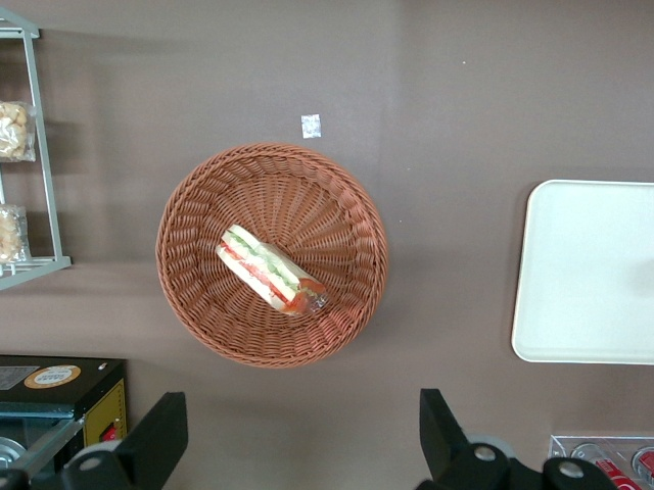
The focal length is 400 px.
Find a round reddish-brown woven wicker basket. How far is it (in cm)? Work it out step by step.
Location: (195, 195)
Endpoints: (190, 173), (354, 337)
Size in pixels = √((354 − 190)² + (337 − 173)²) = 232 px
Real size ≈ 29.3 cm
Distance = focal length × real size / size in pixels = 400 × 29.3 / 232 = 50.5 cm
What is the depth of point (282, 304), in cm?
45.8
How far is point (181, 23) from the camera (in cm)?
50.3
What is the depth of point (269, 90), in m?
0.519
